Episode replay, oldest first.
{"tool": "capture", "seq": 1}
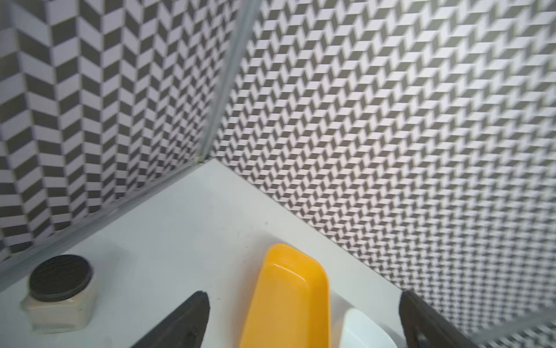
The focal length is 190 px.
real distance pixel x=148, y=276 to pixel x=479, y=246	34 inches
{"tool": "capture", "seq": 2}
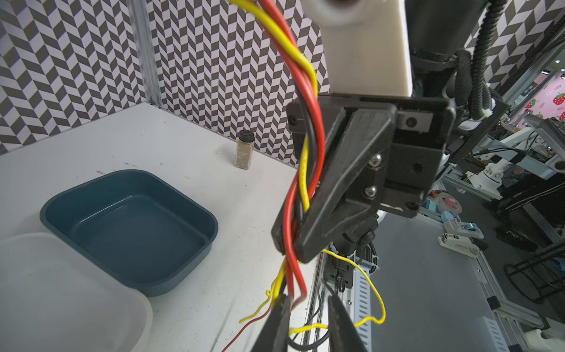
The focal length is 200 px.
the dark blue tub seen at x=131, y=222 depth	17 inches
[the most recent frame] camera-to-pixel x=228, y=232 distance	19 inches
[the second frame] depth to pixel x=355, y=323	16 inches
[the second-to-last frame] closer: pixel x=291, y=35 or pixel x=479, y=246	Pixel x=291, y=35
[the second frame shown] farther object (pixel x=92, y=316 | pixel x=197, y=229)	Pixel x=197, y=229
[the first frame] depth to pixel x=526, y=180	20 inches
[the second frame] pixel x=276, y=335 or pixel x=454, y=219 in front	Pixel x=276, y=335
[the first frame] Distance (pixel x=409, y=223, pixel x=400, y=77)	16 inches
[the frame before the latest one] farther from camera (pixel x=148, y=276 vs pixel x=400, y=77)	Pixel x=400, y=77
